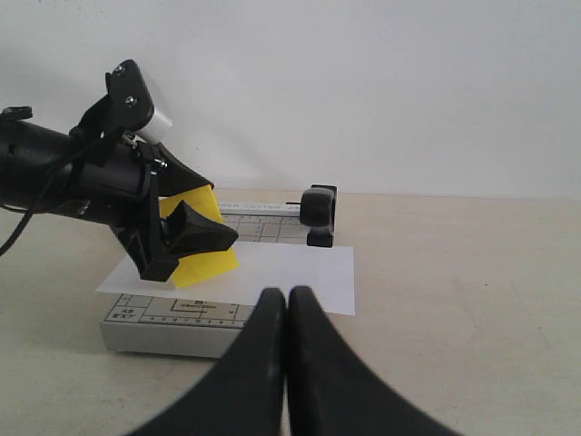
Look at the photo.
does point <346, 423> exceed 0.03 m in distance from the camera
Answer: Yes.
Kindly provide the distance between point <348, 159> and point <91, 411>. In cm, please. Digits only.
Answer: 45.9
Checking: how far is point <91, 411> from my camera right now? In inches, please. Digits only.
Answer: 13.9
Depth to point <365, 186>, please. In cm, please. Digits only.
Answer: 68.8
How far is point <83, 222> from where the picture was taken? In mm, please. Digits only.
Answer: 630
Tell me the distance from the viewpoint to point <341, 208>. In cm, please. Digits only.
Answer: 65.4
